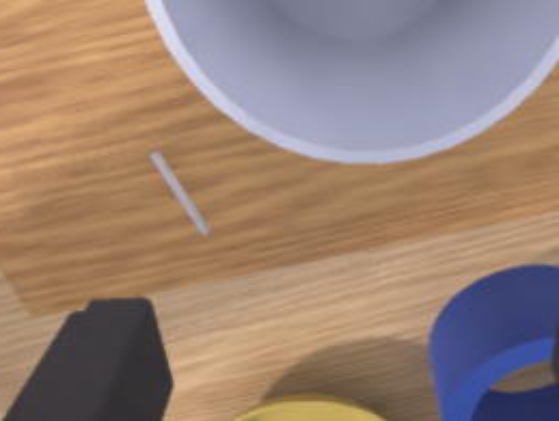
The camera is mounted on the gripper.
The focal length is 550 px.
1. Depth-wise, the spot at pixel (x=247, y=266) or the spot at pixel (x=98, y=74): which comes first?
The spot at pixel (x=98, y=74)
2. Where along the depth axis is the spot at pixel (x=296, y=303), counting from the camera?
11.1 inches
3. does the spot at pixel (x=93, y=72) exceed 4.5 inches in distance from the camera
Yep
4. how far apart the spot at pixel (x=247, y=266) and the spot at pixel (x=452, y=238)
3.9 inches
5. Distance, the spot at pixel (x=296, y=303) to the spot at pixel (x=98, y=74)?
5.5 inches
